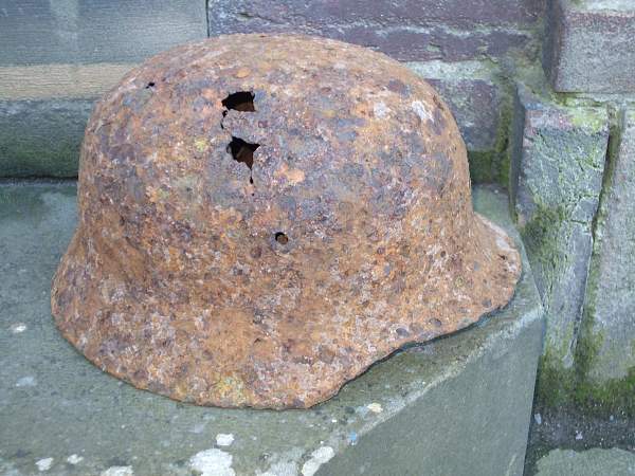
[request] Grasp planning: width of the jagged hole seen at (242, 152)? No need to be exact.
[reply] 17 mm
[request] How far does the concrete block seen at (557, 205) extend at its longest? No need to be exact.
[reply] 204 mm
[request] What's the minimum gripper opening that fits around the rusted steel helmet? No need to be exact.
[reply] 243 mm
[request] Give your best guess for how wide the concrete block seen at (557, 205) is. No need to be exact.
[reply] 64 mm
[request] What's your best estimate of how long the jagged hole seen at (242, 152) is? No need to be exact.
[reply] 30 mm
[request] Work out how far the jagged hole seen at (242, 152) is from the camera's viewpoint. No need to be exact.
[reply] 650 mm
